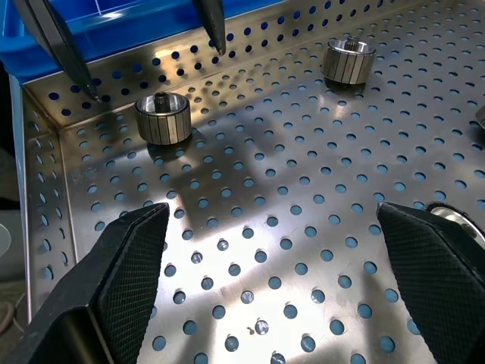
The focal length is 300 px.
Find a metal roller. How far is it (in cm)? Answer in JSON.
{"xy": [349, 58], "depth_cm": 20.4}
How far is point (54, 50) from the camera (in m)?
0.137
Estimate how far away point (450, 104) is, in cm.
20.6
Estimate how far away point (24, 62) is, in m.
0.194
